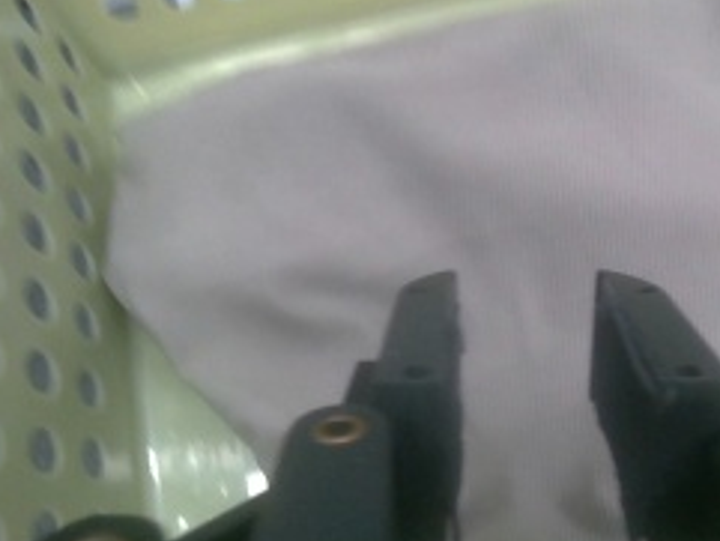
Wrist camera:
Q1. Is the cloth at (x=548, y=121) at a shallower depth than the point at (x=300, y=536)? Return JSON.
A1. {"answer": false}

